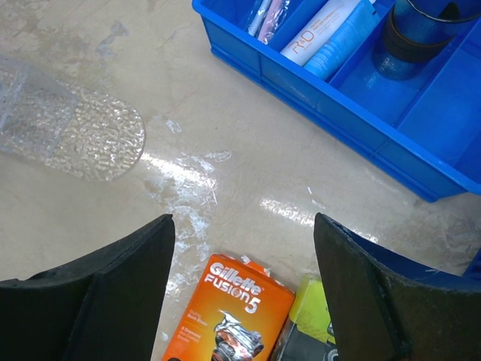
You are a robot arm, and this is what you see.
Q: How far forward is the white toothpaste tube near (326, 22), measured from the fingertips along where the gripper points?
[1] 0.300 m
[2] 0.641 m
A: [1]
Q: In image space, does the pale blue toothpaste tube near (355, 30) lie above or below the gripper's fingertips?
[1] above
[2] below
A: [1]
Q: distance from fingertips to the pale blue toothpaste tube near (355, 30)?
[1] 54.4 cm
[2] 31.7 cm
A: [2]
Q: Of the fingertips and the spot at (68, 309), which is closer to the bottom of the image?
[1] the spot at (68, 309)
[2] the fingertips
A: [1]
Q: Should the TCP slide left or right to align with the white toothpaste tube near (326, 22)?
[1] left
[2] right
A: [2]
